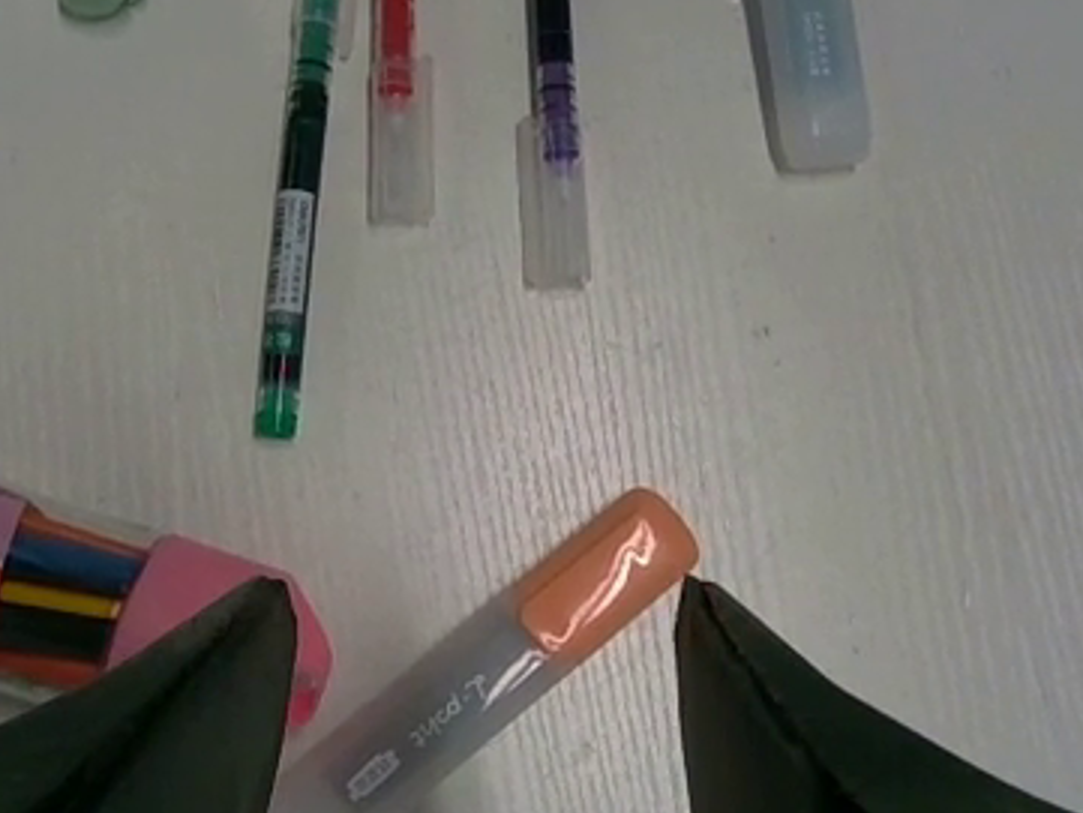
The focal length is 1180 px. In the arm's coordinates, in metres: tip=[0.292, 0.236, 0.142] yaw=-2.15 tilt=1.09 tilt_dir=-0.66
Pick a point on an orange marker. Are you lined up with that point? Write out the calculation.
Orange marker: pixel (514, 649)
Spot straight below the gripper: (425, 654)
Error right in the image ~ 0.019 m
Error up in the image ~ 0.002 m
Image right, in the arm's axes = (cos(yaw), sin(yaw)) = (cos(-2.15), sin(-2.15)) = (-0.547, -0.837)
Image up, in the arm's axes = (-sin(yaw), cos(yaw)) = (0.837, -0.547)
Move = error right * image right + error up * image up = 0.019 * (-0.547, -0.837) + 0.002 * (0.837, -0.547) = (-0.009, -0.017) m
New position = tip + move = (0.292, 0.236) + (-0.009, -0.017) = (0.283, 0.219) m
Length of the move = sqrt((-0.009)**2 + (-0.017)**2) = 0.019 m
Lined up (within 0.02 m)? 0.019 < 0.02, so yes
